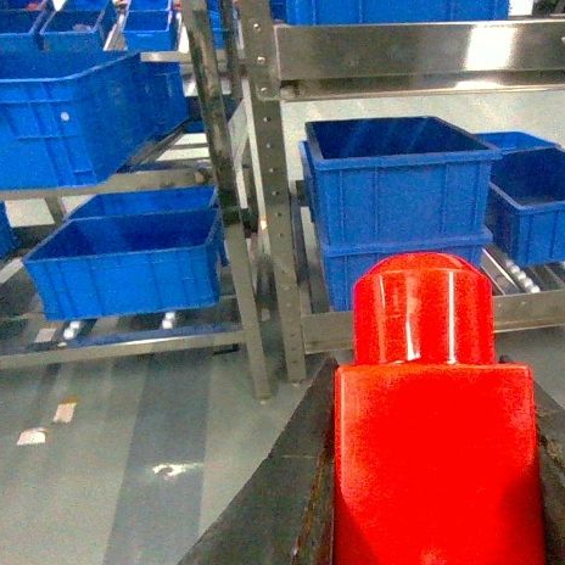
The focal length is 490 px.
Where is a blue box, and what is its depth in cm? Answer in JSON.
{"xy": [126, 264], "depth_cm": 114.1}
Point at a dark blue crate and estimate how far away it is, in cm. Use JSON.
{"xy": [48, 118], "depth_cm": 72.3}
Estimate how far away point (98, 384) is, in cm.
137.7
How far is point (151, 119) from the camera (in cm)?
107.5
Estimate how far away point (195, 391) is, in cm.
135.6
